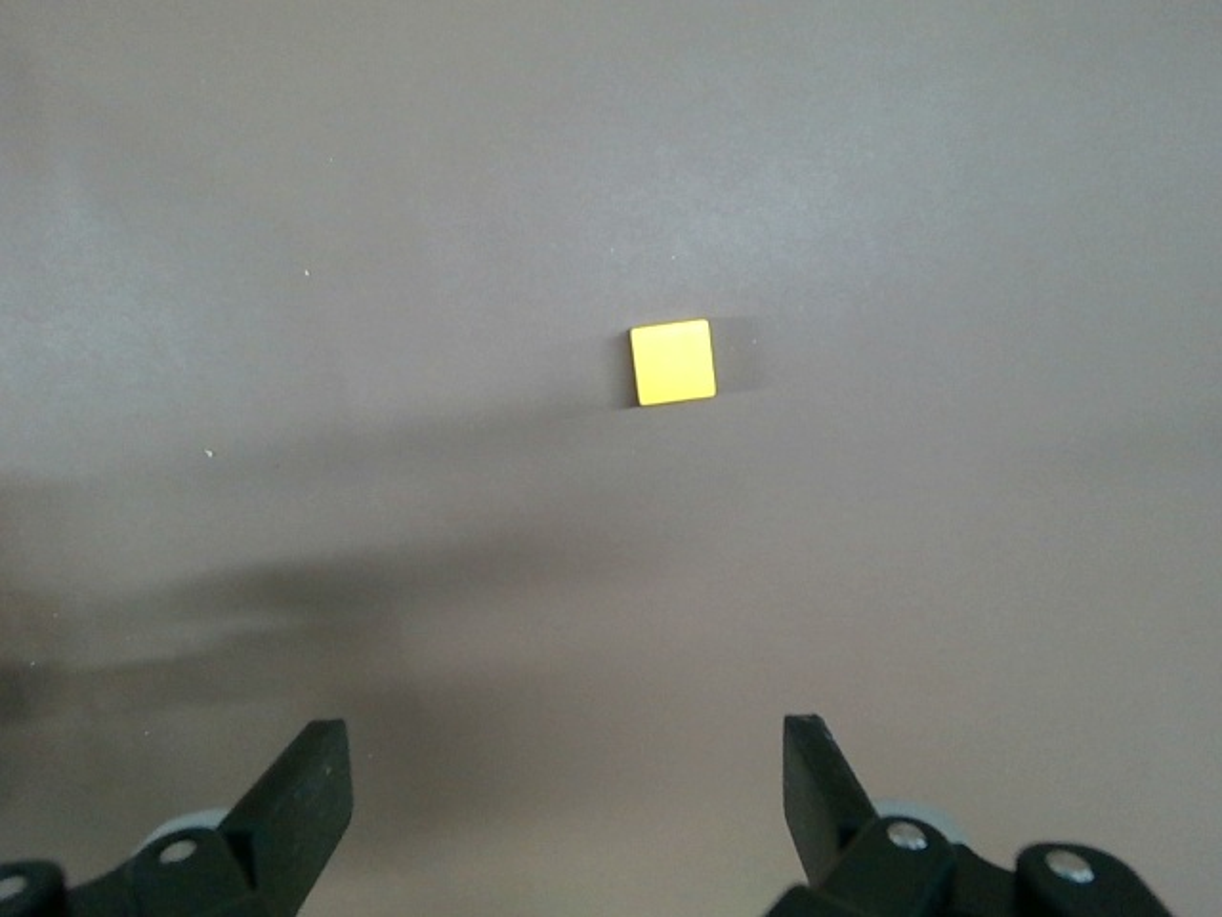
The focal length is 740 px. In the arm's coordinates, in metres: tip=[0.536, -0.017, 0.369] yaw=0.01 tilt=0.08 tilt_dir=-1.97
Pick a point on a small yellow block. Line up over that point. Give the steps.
Small yellow block: pixel (673, 354)
Where the gripper would land: (612, 444)
Gap right in the image ≈ 0.043 m
Gap up in the image ≈ 0.066 m
Image right, in the arm's axes = (cos(yaw), sin(yaw)) = (cos(0.01), sin(0.01)) = (1.000, 0.010)
Image up, in the arm's axes = (-sin(yaw), cos(yaw)) = (-0.010, 1.000)
Move = gap right × image right + gap up × image up = 0.043 × (1.000, 0.010) + 0.066 × (-0.010, 1.000) = (0.042, 0.066) m
New position = tip + move = (0.536, -0.017) + (0.042, 0.066) = (0.578, 0.049) m
Distance to move = √(0.042² + 0.066²) = 0.078 m
Lined up before the move (within 0.02 m)? 0.078 ≥ 0.02, so no
